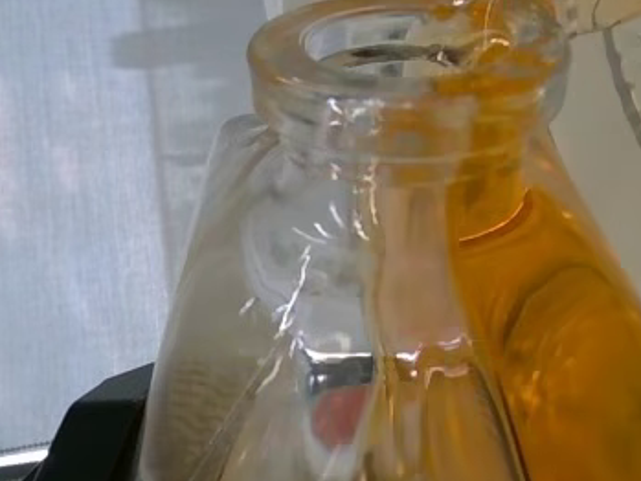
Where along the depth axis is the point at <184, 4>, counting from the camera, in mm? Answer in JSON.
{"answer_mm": 811}
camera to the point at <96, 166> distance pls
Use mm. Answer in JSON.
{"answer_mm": 742}
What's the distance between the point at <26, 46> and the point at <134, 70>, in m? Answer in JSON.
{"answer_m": 0.113}
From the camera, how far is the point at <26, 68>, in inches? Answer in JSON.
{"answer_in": 30.2}
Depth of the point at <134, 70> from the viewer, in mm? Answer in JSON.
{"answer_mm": 782}
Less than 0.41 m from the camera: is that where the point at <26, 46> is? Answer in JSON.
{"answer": false}
